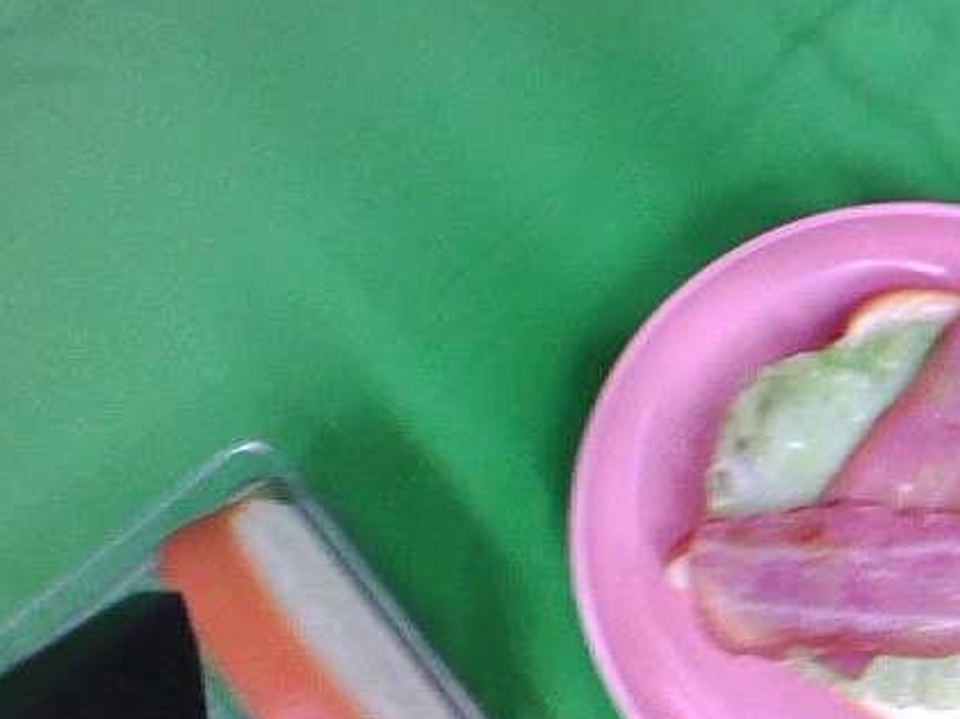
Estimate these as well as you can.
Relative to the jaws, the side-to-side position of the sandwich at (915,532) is 3 inches to the right.
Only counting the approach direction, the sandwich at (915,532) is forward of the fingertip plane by 8 inches.
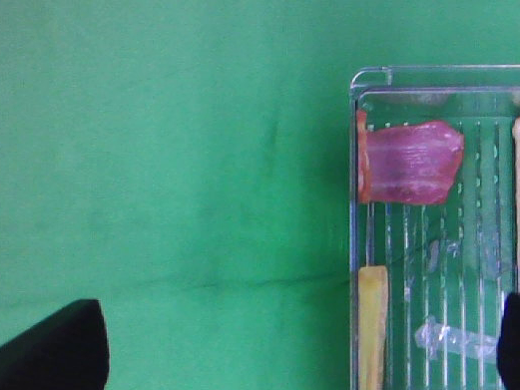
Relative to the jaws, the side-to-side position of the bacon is 3 inches to the right.
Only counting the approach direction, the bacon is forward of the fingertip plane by 7 inches.
